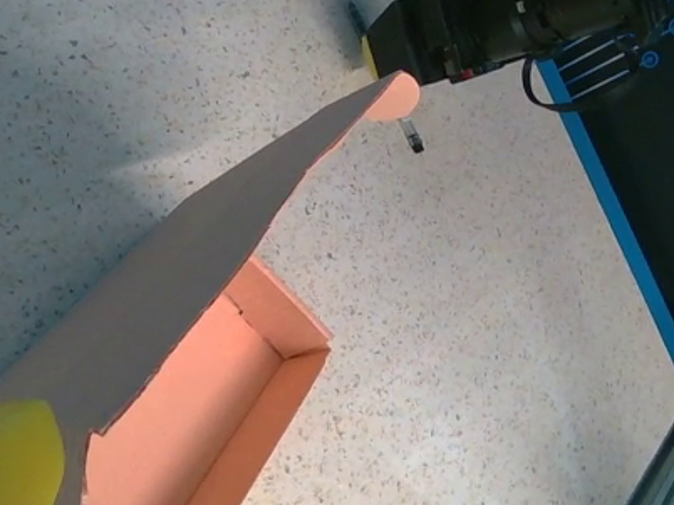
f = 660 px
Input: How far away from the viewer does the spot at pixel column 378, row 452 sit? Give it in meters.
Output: 0.400 m.
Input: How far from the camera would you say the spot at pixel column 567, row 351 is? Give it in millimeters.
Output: About 561 mm from the camera.
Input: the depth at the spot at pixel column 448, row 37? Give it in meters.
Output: 0.405 m, roughly.
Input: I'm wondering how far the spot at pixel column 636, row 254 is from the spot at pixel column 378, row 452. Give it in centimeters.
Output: roughly 45.1 cm
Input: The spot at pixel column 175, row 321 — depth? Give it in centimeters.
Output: Somewhere near 15.6 cm.
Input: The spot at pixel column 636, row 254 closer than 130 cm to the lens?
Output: yep
